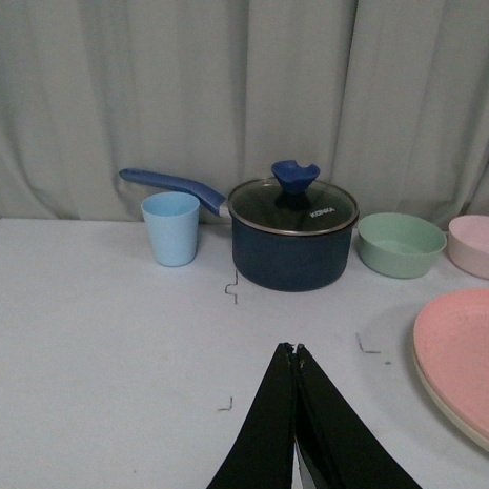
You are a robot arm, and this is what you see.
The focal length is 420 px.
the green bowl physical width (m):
0.116
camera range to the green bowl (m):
0.533
